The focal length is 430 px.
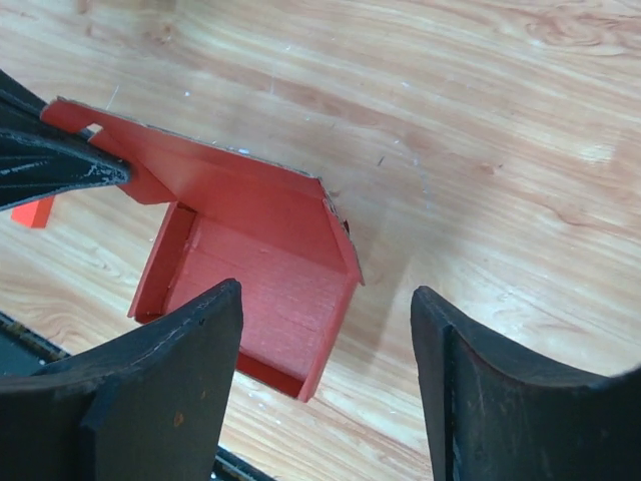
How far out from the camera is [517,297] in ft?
0.888

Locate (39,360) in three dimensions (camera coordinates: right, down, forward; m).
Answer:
(-0.240, 0.103, 0.378)

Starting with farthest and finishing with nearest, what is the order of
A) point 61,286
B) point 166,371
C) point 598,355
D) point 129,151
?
point 61,286 > point 598,355 > point 129,151 > point 166,371

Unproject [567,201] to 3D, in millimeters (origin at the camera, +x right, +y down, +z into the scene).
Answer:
(157, -25, 264)

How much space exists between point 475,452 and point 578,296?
0.760 feet

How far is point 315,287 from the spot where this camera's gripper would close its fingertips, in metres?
0.127

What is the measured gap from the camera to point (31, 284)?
38.4cm

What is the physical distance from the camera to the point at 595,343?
256 millimetres

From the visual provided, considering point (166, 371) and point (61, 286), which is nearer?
point (166, 371)

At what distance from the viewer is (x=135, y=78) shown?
1.184 feet

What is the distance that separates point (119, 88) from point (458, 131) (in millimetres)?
278

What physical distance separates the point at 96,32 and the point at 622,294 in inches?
17.67

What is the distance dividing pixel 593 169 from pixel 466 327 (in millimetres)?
223

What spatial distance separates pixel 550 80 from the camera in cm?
26.9

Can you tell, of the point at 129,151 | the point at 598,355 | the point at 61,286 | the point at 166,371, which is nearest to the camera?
the point at 166,371

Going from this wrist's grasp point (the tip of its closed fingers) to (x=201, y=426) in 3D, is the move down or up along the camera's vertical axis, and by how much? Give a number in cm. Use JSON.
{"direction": "down", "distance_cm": 2.9}

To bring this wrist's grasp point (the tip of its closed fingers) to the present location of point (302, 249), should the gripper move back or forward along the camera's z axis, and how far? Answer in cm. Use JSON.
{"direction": "forward", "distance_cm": 11.3}

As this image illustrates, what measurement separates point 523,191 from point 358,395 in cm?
17.7

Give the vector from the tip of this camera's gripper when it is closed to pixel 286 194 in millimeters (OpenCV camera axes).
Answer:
(-16, -37, 38)

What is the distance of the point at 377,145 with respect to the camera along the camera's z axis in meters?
0.301

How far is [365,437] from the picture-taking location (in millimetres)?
296

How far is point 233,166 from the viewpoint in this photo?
0.591 ft

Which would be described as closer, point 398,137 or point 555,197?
point 555,197

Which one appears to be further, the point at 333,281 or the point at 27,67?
the point at 27,67

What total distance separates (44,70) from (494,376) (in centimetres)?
45.5

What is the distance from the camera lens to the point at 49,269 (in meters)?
0.379

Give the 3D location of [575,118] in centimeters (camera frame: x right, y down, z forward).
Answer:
(16.3, -7.8, 26.4)
